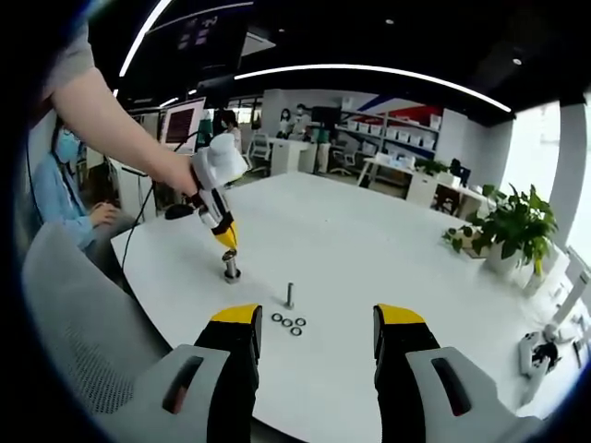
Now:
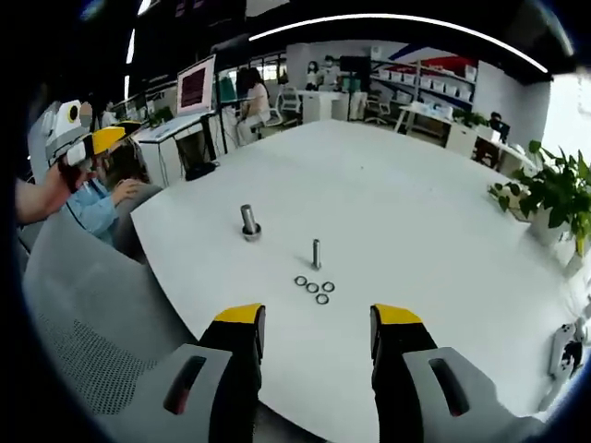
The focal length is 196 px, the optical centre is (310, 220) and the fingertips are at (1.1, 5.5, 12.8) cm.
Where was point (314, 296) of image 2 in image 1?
[289, 329]
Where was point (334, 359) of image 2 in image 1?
[312, 379]
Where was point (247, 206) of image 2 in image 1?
[231, 252]
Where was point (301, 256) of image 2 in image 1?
[277, 296]
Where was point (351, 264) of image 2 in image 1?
[320, 304]
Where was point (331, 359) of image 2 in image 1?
[309, 379]
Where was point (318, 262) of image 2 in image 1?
[291, 302]
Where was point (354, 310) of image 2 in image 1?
[326, 341]
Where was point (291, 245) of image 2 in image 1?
[268, 287]
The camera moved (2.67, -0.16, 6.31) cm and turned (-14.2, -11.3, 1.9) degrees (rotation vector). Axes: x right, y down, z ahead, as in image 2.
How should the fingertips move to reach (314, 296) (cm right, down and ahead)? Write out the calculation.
In image 1: (289, 329)
Lens distortion: too large to triangulate
Estimated depth ≈ 26.2 cm
Right of the camera ≈ 0.7 cm
Down from the camera ≈ 10.8 cm
From the fingertips = (right, down, depth) − fingertips = (0.7, 10.8, 26.2) − (1.1, 5.5, 12.8) = (-0.4, 5.3, 13.4) cm
Would the fingertips close on that exact spot? no
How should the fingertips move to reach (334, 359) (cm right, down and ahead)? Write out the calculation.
In image 1: (312, 379)
Lens distortion: too large to triangulate
Estimated depth ≈ 19.2 cm
Right of the camera ≈ 3.0 cm
Down from the camera ≈ 16.9 cm
From the fingertips = (right, down, depth) − fingertips = (3.0, 16.9, 19.2) − (1.1, 5.5, 12.8) = (1.9, 11.4, 6.4) cm
Would the fingertips close on that exact spot? no
